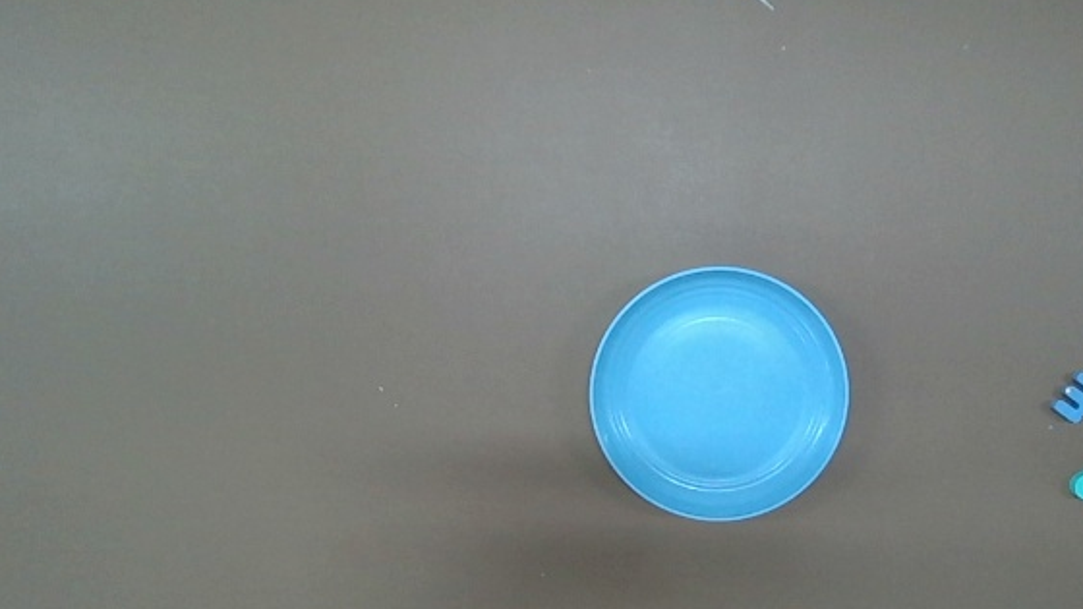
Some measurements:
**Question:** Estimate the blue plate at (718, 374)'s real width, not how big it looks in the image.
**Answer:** Probably around 19.6 centimeters.

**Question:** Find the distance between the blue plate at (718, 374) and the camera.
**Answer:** Roughly 59.0 centimeters from the viewpoint.

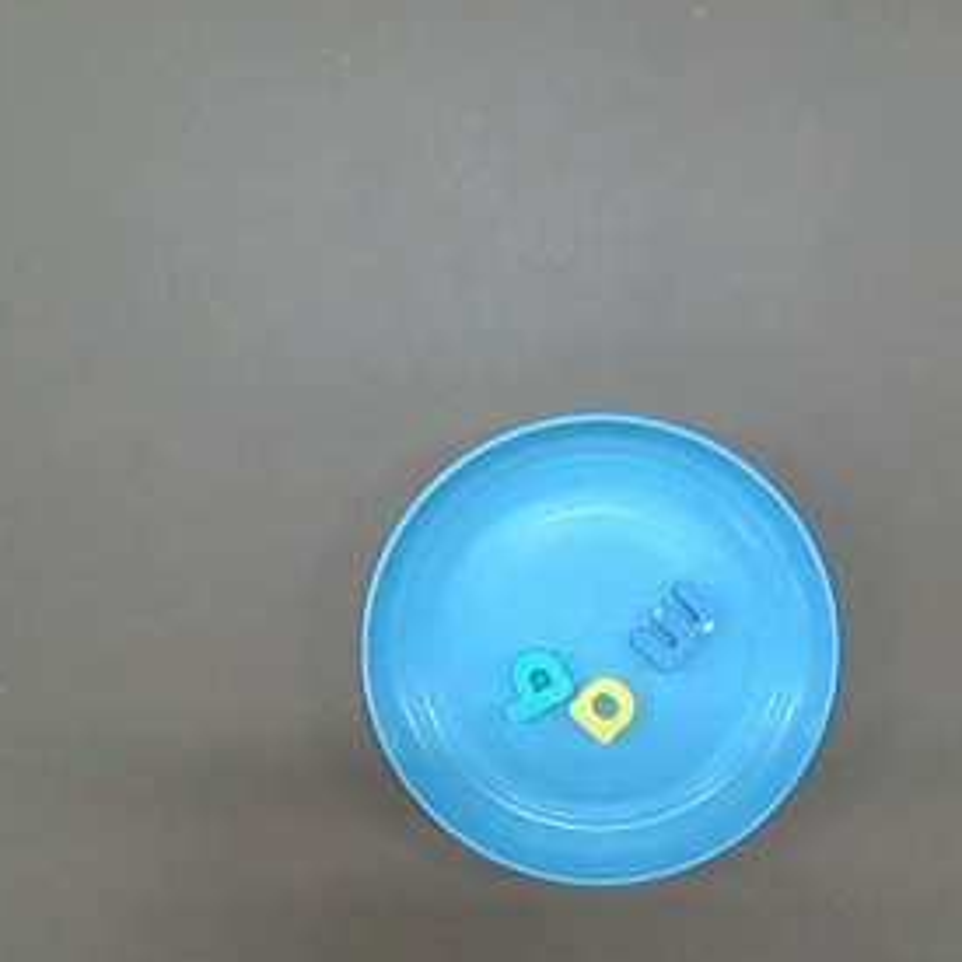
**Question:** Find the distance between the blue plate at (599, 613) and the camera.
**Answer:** Roughly 57.8 centimeters from the viewpoint.

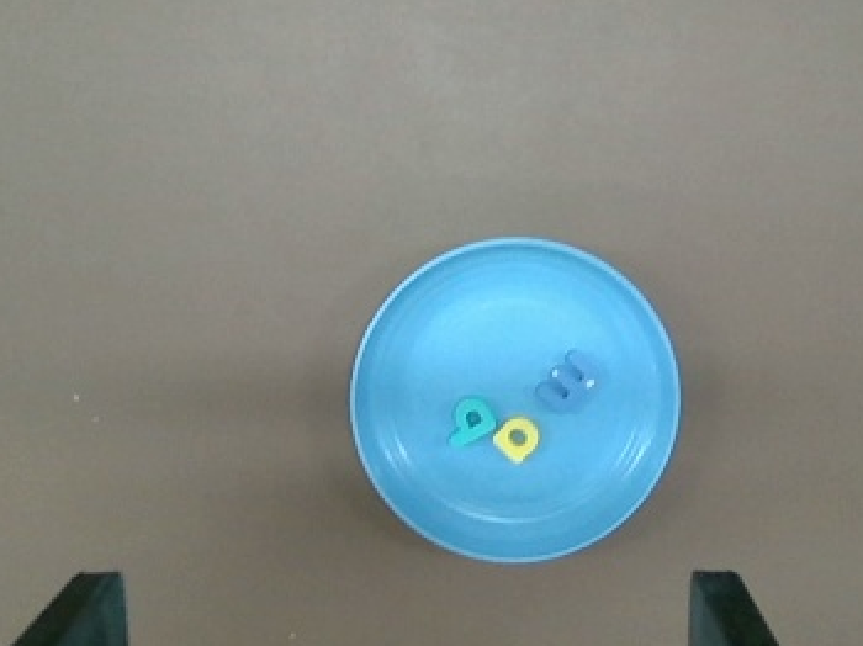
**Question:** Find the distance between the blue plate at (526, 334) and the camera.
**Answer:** Roughly 59.0 centimeters from the viewpoint.

